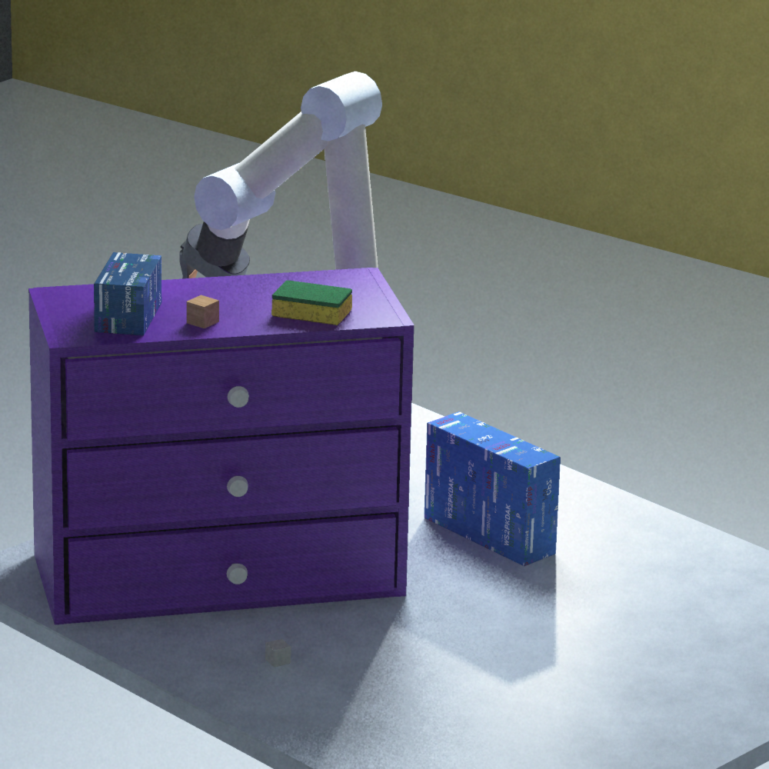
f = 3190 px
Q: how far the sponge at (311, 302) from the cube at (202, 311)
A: 0.14 m
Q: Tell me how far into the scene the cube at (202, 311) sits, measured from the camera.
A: 4.14 m
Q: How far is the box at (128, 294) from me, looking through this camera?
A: 4.09 m
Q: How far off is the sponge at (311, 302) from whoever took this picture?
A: 4.16 m
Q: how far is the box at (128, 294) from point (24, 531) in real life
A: 2.39 m
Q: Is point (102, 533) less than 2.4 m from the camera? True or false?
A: false
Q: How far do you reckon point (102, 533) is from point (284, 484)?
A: 0.25 m
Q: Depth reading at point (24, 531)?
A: 6.41 m
